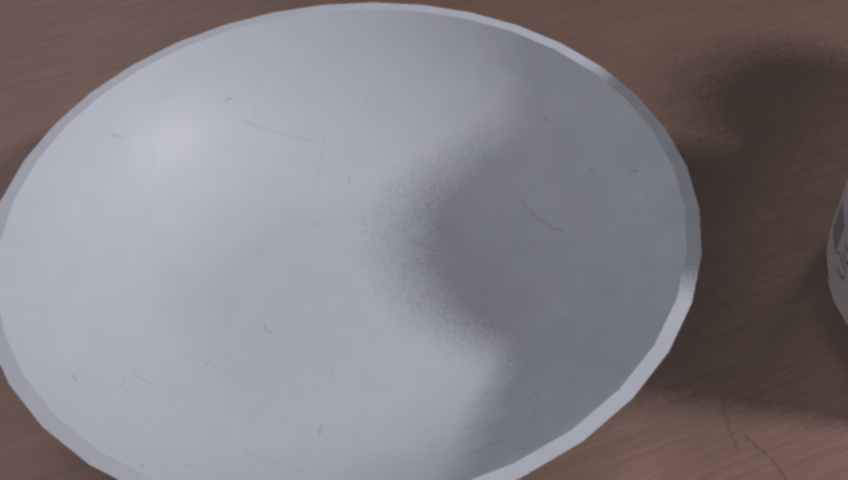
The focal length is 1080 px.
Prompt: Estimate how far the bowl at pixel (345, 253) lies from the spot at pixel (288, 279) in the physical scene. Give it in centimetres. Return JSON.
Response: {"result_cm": 1.6}

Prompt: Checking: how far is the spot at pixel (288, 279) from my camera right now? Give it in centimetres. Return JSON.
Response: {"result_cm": 26.5}

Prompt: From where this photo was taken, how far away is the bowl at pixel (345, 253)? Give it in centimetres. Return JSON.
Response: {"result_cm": 27.0}

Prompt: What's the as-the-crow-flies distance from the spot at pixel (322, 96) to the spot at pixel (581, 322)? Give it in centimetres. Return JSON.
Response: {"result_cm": 9.9}

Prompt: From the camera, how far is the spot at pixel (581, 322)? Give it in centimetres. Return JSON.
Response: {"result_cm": 24.3}

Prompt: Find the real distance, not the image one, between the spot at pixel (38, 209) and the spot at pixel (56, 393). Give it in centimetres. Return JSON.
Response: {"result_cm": 5.3}

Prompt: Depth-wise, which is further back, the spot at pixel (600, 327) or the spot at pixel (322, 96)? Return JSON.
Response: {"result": "spot at pixel (322, 96)"}

